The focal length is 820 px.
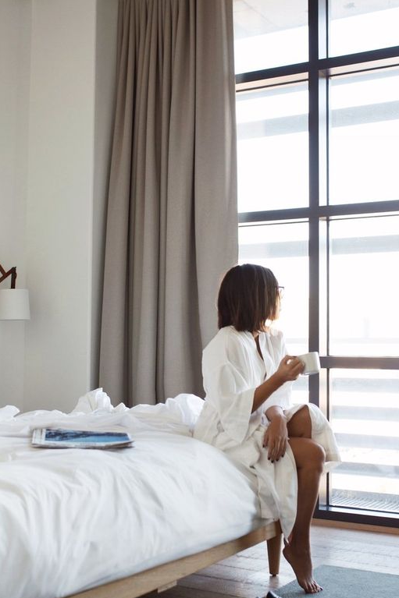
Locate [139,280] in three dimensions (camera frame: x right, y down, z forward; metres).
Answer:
(-0.34, -0.10, 4.55)

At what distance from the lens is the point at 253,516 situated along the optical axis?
2634mm

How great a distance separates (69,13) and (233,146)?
130 cm

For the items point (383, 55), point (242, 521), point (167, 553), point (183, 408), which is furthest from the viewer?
point (383, 55)

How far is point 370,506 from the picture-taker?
4.11m

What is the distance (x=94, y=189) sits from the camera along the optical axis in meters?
4.58

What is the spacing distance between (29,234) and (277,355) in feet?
7.36

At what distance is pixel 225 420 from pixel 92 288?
6.67 feet

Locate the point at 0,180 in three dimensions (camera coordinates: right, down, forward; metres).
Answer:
(-1.13, -0.67, 4.61)

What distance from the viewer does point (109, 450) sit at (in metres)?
2.30

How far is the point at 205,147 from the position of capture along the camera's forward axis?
441 cm

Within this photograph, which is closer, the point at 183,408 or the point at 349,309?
the point at 183,408

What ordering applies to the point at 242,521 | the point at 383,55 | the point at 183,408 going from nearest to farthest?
1. the point at 242,521
2. the point at 183,408
3. the point at 383,55

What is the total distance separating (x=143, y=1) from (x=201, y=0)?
403 mm

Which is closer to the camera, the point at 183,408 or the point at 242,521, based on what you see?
the point at 242,521

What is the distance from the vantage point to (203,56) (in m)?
4.46

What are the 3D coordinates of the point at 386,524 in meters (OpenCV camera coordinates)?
(0.90, 1.09, 3.94)

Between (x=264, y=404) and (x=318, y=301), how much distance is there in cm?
145

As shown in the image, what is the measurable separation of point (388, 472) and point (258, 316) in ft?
5.39

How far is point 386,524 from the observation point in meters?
3.94

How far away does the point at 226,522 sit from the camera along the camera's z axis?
8.03 ft

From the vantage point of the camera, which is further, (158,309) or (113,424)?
(158,309)

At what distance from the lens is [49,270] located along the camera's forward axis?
469 centimetres
